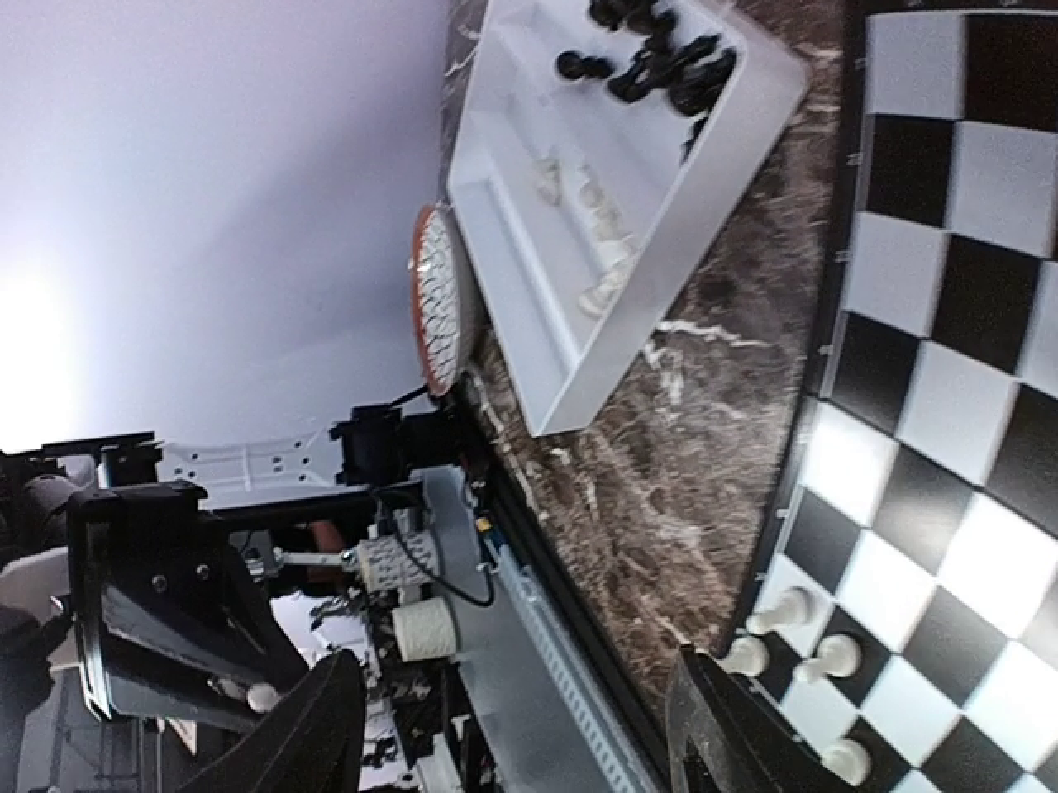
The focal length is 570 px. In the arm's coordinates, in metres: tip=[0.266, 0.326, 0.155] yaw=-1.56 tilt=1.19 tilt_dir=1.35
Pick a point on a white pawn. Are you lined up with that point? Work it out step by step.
White pawn: pixel (838, 656)
Spot straight below the gripper: (909, 528)
Gap right in the picture ~ -0.010 m
Gap up in the picture ~ -0.053 m
Picture right, in the arm's axes = (cos(yaw), sin(yaw)) = (cos(-1.56), sin(-1.56)) = (0.011, -1.000)
Picture up, in the arm's axes = (-sin(yaw), cos(yaw)) = (1.000, 0.011)
Move = gap right * picture right + gap up * picture up = -0.010 * (0.011, -1.000) + (-0.053) * (1.000, 0.011) = (-0.053, 0.009) m
Goal = tip + move = (0.266, 0.326) + (-0.053, 0.009) = (0.213, 0.335) m
Distance to move = sqrt((-0.053)**2 + 0.009**2) = 0.054 m
Lined up (within 0.02 m)? 0.054 >= 0.02, so no
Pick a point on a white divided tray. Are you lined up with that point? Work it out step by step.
White divided tray: pixel (685, 202)
Spot straight below the gripper: (909, 528)
Gap right in the picture ~ -0.105 m
Gap up in the picture ~ 0.098 m
Picture right, in the arm's axes = (cos(yaw), sin(yaw)) = (cos(-1.56), sin(-1.56)) = (0.011, -1.000)
Picture up, in the arm's axes = (-sin(yaw), cos(yaw)) = (1.000, 0.011)
Move = gap right * picture right + gap up * picture up = -0.105 * (0.011, -1.000) + 0.098 * (1.000, 0.011) = (0.097, 0.106) m
Goal = tip + move = (0.266, 0.326) + (0.097, 0.106) = (0.363, 0.432) m
Distance to move = sqrt(0.097**2 + 0.106**2) = 0.144 m
Lined up (within 0.02 m)? 0.144 >= 0.02, so no
